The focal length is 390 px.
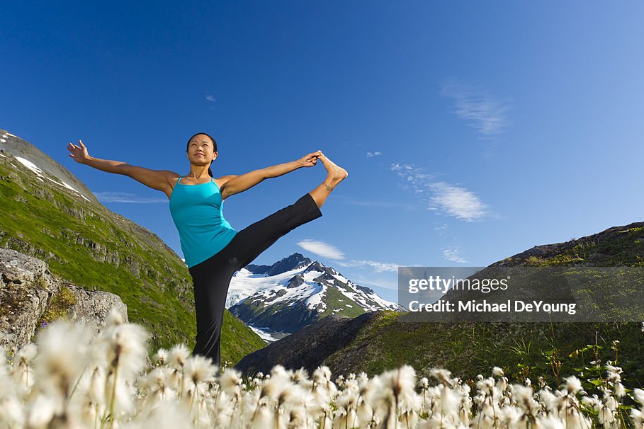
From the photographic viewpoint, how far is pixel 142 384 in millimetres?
3145

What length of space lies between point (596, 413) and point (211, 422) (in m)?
6.02

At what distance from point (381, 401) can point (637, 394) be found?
4.09 m

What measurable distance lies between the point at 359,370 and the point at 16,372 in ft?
49.7

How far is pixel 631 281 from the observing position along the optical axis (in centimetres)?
1439

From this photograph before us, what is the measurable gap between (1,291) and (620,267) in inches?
887

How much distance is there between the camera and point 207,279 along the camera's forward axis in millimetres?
5967

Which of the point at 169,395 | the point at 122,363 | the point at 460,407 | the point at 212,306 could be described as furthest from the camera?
the point at 212,306

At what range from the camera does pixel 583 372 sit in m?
10.4

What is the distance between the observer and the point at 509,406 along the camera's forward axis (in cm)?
420

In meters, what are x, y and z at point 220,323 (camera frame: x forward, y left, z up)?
(6.08, 1.57, -1.69)

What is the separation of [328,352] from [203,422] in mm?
17081

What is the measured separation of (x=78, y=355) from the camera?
1.22 m

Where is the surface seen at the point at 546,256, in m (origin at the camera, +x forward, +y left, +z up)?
(20.89, -12.12, -2.27)

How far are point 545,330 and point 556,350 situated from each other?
6.77 feet

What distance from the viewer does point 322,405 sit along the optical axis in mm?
3971

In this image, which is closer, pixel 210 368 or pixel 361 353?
pixel 210 368

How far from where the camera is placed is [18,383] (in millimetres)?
2996

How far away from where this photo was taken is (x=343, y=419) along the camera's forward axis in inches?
150

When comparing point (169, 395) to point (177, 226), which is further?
point (177, 226)

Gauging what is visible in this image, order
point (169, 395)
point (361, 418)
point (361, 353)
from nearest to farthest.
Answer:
point (169, 395) → point (361, 418) → point (361, 353)

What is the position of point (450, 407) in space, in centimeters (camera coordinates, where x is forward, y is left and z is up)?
(326, -108, -162)

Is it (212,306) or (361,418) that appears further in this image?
(212,306)
